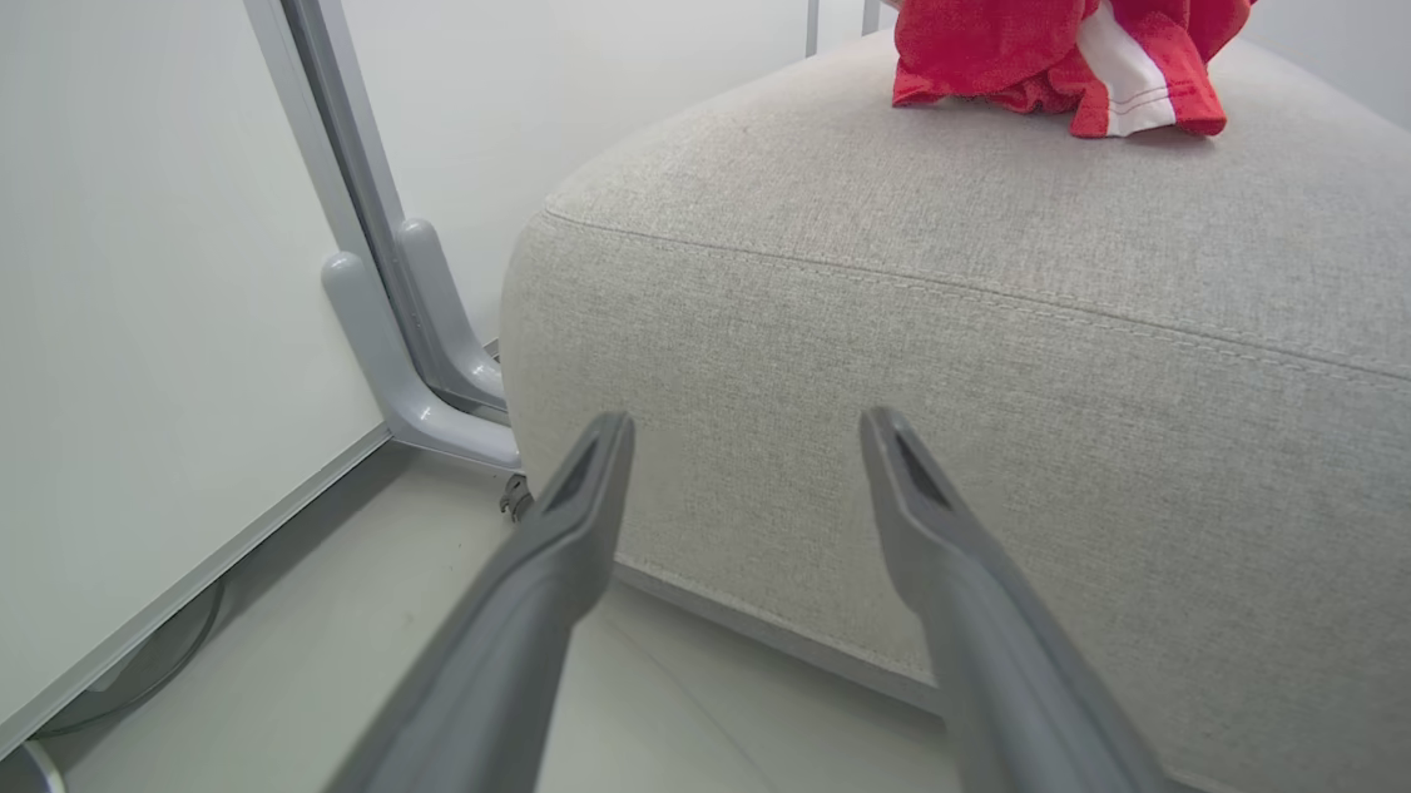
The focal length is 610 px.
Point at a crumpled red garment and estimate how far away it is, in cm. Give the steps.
Location: (1000, 36)
Edge pixels: (896, 44), (1227, 44)
Apparent size = 1227 - 896 = 331 px
Real size ≈ 16.3 cm
Distance from the camera = focal length · real size / apparent size = 610 · 16.3 / 331 = 30.0 cm
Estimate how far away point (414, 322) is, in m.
0.589
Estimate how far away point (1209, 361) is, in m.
0.211
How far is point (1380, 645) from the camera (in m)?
0.207
